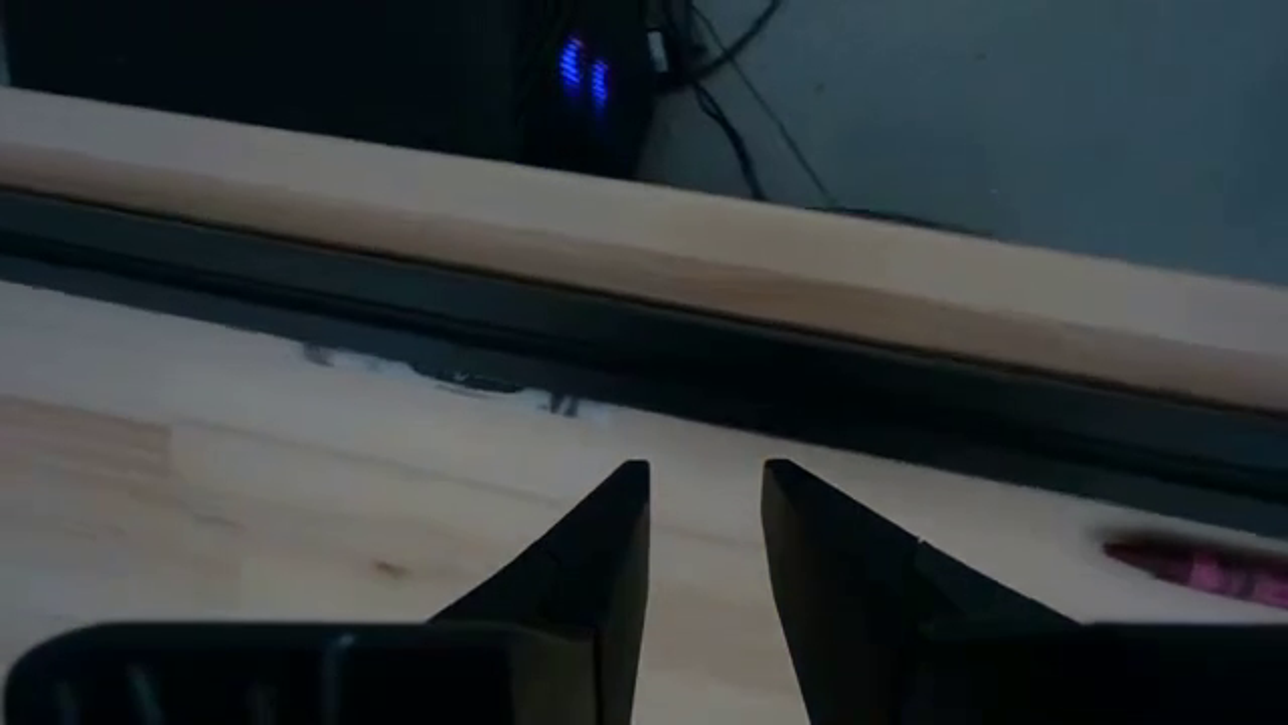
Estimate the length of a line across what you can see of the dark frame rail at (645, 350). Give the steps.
Actual span ≈ 2.1 cm
Edges: (635, 405), (655, 304)
Span in pixels = √((655 - 635)² + (405 - 304)²) = 103 px
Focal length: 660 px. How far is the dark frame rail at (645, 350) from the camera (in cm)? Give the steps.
Depth = focal length × actual span / span in pixels = 660 × 2.1 / 103 = 13.5 cm
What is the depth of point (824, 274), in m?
0.132
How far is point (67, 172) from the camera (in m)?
0.155
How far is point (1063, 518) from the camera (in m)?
0.140
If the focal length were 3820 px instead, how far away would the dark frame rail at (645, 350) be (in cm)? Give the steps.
Depth = focal length × actual span / span in pixels = 3820 × 2.1 / 103 = 77.9 cm
